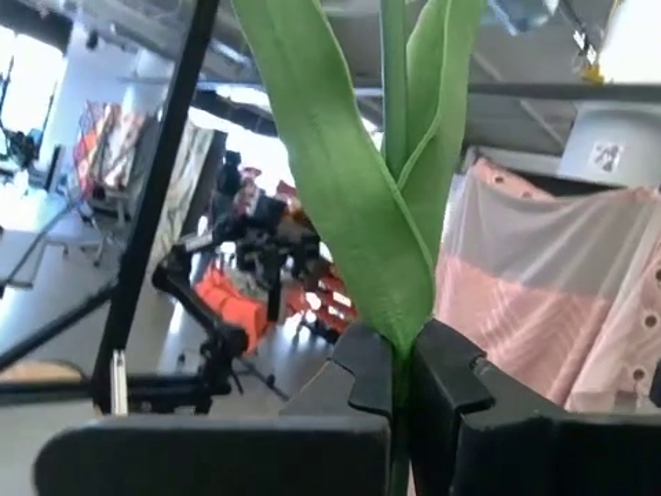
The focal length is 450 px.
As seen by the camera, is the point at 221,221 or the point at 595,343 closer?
the point at 221,221

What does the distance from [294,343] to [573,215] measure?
2.844 meters

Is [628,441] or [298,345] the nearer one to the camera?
[628,441]

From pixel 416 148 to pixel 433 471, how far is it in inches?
2.48

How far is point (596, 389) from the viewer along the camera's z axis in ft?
5.029

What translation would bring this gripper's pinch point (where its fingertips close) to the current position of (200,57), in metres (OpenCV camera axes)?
(-0.235, -0.345, 0.661)

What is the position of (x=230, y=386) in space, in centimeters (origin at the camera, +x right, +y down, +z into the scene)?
(-22.5, 31.4, 101.7)

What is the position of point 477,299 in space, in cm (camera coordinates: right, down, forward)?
(66.6, 23.4, 199.5)

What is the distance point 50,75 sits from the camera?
4.919m

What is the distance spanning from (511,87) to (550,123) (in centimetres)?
297.4

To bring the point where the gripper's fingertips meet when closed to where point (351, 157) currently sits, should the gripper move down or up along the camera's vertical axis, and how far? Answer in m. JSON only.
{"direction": "up", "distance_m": 0.038}

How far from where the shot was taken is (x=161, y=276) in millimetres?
1097

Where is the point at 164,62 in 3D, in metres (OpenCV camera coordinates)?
(-2.127, -2.381, 5.819)

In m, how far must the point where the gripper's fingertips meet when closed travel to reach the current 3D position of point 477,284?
2.021

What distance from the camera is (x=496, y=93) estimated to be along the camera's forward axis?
278.2 centimetres

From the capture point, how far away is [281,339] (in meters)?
4.035

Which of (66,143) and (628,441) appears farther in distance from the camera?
(66,143)

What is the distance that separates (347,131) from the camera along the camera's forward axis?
0.090 m

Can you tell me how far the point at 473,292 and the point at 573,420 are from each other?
2.088 meters

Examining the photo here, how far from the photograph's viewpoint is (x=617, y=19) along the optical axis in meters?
2.345

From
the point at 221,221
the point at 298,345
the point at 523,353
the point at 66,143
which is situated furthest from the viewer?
the point at 66,143

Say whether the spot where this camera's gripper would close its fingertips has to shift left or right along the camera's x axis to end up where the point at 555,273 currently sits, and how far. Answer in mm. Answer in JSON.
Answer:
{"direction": "right", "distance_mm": 894}

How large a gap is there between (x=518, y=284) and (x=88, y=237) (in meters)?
4.606

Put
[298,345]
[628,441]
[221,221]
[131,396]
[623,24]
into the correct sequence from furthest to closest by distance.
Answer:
[298,345], [623,24], [221,221], [131,396], [628,441]

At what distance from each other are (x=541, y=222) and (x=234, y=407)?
1998 mm

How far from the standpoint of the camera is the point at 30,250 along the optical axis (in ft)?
4.494

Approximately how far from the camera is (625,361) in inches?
60.27
